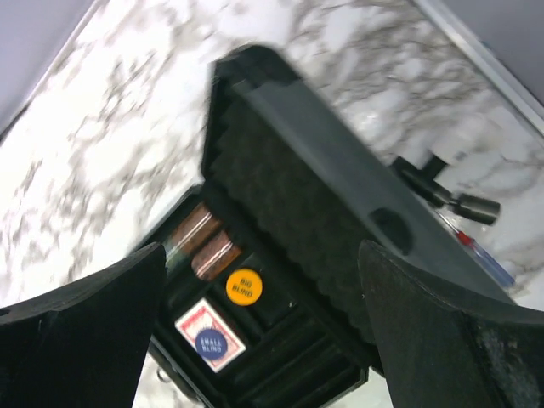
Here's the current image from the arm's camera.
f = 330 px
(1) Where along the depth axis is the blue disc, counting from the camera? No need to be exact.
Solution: 47 cm.
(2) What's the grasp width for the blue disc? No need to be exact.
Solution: 5 cm.
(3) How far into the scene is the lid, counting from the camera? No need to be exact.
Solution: 26 cm.
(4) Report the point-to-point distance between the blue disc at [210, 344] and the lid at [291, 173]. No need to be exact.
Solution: 32 cm.
